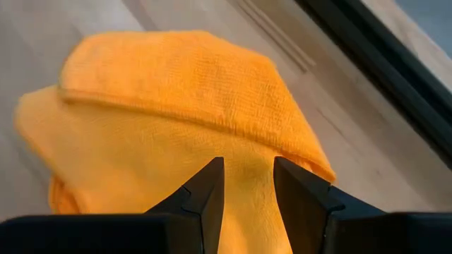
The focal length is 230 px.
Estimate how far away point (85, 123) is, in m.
0.135
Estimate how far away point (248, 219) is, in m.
0.133
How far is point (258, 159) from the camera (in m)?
0.119
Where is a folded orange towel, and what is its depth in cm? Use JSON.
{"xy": [176, 106], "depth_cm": 11.7}
